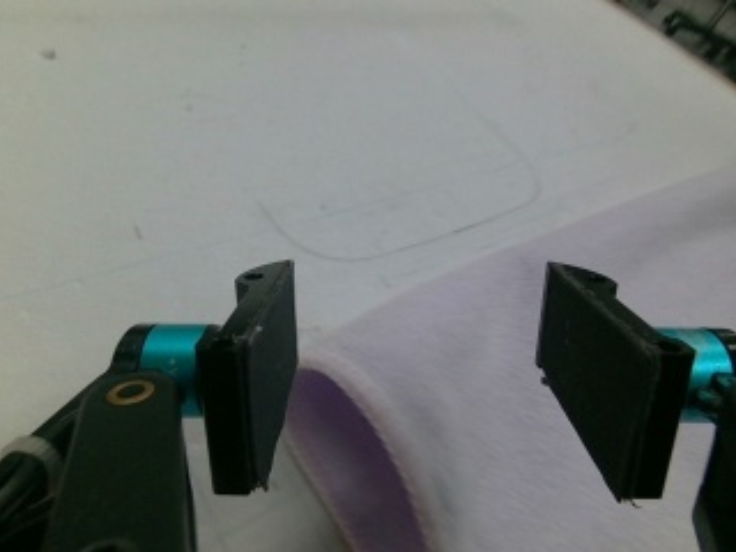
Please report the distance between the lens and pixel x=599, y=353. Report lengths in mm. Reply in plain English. In this image, the depth of pixel x=599, y=353 is roughly 81 millimeters.
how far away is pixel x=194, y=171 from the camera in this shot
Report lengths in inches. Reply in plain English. The distance between the lens and pixel x=194, y=171 is 7 inches.
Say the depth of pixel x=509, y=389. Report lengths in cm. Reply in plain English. From the lens, pixel x=509, y=389 is about 15 centimeters away.
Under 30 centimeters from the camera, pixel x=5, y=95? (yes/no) Yes
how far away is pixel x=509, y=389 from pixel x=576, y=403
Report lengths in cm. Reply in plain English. Between pixel x=576, y=403 and pixel x=509, y=389, the distance is 6 centimeters.
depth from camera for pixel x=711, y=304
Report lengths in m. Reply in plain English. The z-distance from the camera to pixel x=711, y=304 is 0.22 meters.
